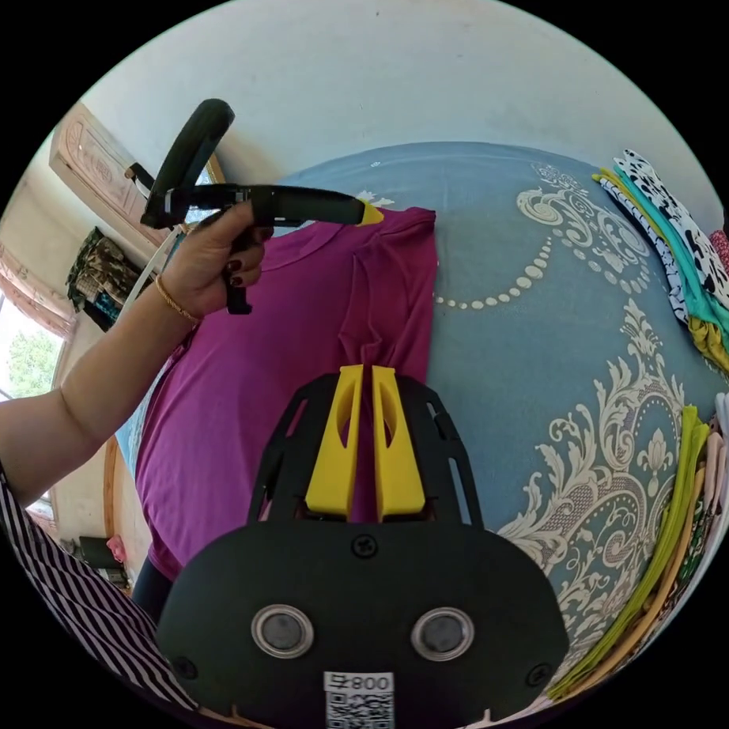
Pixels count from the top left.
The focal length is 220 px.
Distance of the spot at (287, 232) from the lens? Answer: 407 millimeters
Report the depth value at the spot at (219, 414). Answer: 278 millimeters
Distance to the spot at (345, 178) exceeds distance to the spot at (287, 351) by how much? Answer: 169 millimeters
